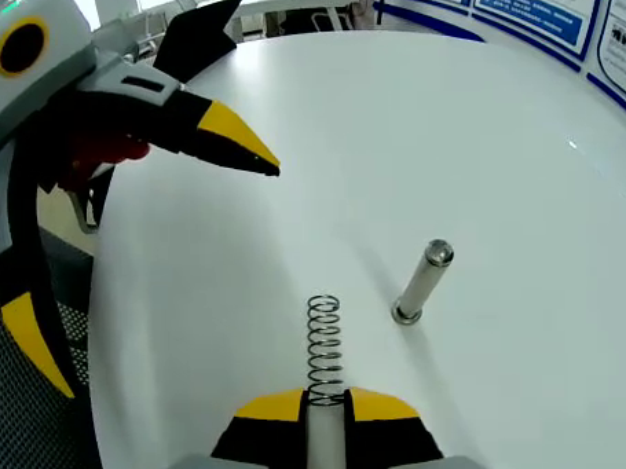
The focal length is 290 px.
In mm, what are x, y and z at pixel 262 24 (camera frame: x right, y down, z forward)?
(-756, -2998, 3292)

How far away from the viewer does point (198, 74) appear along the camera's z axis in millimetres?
413

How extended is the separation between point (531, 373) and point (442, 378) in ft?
0.20

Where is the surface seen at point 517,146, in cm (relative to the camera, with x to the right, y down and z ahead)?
(22.8, -10.4, 25.7)

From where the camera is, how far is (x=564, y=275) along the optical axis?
155 millimetres

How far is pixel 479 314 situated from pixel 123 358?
0.21m

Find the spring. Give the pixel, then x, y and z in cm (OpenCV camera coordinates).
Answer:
(322,347), at (0.5, 5.7, 14.0)

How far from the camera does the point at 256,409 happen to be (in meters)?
0.08

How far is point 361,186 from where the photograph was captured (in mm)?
212

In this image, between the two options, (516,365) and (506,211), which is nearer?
(516,365)

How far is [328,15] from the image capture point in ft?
5.52

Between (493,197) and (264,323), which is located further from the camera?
(493,197)

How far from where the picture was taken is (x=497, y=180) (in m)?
0.22

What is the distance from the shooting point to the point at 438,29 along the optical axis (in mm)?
2246

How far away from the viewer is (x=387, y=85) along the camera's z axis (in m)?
0.34

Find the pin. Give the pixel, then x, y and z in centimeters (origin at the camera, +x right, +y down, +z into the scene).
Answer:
(418,284), at (4.5, 2.1, 11.6)

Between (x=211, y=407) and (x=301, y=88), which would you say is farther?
(x=301, y=88)

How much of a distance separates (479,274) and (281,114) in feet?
0.79

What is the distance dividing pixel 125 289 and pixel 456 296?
211 mm
